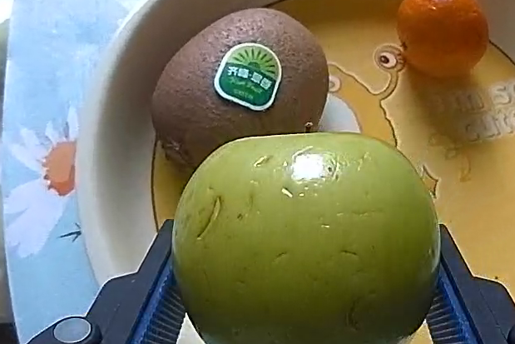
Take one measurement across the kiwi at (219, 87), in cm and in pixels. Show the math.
Physical size ~ 5.7 cm
Endpoints: (151, 109), (325, 55)
Size in pixels = sqrt((325 - 151)**2 + (109 - 55)**2) = 182 px
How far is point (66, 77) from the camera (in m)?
0.182
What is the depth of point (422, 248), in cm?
8.5
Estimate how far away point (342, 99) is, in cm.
19.0
